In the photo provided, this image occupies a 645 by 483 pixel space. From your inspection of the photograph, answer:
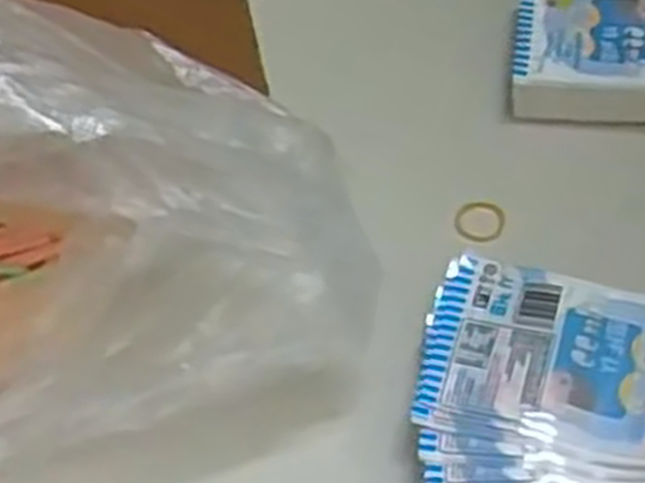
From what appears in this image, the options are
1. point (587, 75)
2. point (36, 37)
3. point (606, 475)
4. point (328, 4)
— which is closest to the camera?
point (36, 37)

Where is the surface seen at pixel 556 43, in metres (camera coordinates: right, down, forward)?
(0.102, -0.087, 0.483)

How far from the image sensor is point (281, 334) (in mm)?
406

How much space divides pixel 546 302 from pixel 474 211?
0.222 ft

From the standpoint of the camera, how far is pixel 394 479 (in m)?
0.411

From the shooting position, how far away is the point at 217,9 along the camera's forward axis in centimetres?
38.7

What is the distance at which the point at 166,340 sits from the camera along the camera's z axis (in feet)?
1.357

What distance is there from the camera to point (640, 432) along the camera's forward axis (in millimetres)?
384

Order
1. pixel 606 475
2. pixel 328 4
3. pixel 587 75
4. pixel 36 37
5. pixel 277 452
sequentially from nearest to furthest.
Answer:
pixel 36 37 → pixel 606 475 → pixel 277 452 → pixel 587 75 → pixel 328 4

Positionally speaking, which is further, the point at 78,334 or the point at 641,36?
the point at 641,36

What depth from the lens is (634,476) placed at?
374 millimetres

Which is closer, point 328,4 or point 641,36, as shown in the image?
point 641,36

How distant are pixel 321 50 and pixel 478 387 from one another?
0.928ft

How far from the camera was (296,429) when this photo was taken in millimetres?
413

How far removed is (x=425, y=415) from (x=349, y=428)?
3.3cm

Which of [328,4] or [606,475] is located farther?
[328,4]

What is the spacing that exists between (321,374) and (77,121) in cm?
16.3

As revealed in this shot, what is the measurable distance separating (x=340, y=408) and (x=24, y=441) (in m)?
0.113

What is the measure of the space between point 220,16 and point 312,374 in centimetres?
13.2

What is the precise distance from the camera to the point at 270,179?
34.0cm

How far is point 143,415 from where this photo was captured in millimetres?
401

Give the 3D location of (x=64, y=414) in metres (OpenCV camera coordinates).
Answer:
(-0.091, 0.061, 0.396)

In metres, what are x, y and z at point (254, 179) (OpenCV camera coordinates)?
(-0.021, -0.019, 0.341)
